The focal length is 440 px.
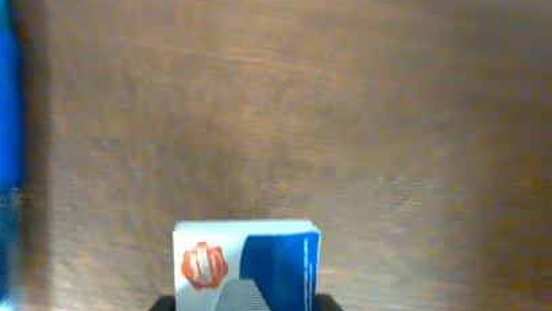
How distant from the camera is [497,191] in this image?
0.127m

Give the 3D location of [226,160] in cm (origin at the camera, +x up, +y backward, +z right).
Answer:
(-0.1, -12.2, -1.4)

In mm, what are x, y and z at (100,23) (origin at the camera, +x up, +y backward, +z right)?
(37, -121, -49)

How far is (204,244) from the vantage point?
8.7 centimetres

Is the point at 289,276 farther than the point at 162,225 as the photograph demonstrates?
No

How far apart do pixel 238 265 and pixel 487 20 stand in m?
0.100

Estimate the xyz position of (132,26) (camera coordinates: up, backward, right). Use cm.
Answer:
(3.6, -12.2, -4.0)

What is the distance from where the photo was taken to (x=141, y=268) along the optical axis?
120 millimetres

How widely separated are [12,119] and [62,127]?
13 millimetres

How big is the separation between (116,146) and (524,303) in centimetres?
12.4

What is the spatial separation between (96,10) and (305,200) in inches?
3.13

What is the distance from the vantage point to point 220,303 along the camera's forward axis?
8.5 centimetres

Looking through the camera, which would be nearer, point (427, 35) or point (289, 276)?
point (289, 276)

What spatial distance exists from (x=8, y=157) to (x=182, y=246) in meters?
0.058

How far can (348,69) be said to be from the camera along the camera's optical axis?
126 mm

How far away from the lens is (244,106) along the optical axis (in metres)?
0.123

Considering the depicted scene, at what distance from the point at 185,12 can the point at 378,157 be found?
2.68 inches

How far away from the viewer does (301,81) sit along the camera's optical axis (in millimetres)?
125

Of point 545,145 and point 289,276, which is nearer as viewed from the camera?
point 289,276

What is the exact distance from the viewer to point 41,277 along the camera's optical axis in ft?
0.386

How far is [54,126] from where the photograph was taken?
4.69 inches
